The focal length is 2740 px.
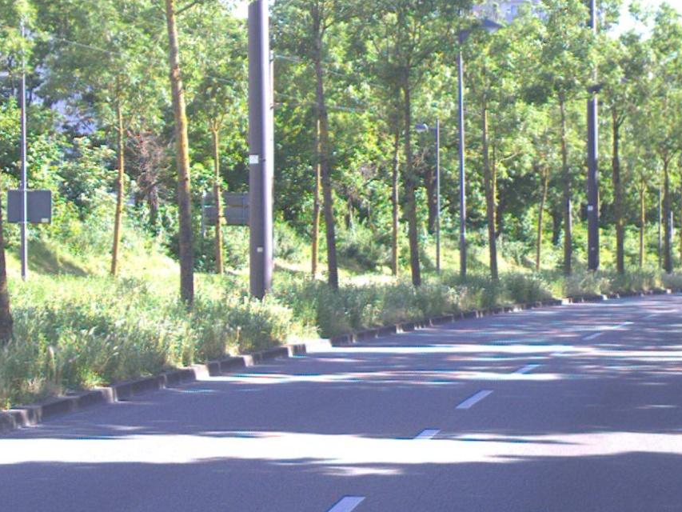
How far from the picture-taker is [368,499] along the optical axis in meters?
16.5

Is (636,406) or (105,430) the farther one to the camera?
(636,406)

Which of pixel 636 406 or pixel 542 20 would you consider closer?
pixel 636 406

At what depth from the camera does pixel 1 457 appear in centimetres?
1900

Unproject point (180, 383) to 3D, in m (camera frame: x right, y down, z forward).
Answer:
(-1.63, 1.29, 27.75)

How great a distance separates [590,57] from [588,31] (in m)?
0.70

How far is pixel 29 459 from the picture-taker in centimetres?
1896

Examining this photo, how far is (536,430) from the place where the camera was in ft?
73.6

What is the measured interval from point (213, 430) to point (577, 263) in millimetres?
47354

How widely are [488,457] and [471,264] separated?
4008 cm

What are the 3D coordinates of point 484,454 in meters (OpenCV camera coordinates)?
(1.05, 1.44, 19.99)

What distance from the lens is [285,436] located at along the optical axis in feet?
69.6

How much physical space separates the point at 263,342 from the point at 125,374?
794 centimetres

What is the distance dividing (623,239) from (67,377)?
56427 mm

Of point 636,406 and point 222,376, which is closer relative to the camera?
point 636,406

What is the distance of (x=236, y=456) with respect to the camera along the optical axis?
1942 centimetres

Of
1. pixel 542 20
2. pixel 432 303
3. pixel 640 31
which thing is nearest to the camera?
pixel 432 303

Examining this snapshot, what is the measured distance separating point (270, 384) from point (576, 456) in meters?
8.93

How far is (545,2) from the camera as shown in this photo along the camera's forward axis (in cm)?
6458

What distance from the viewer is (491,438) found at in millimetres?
21659

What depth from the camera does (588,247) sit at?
75159 millimetres

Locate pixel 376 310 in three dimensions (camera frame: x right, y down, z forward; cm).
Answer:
(56, 84, 4275)

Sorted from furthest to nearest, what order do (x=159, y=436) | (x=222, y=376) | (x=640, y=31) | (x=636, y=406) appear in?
(x=640, y=31) → (x=222, y=376) → (x=636, y=406) → (x=159, y=436)
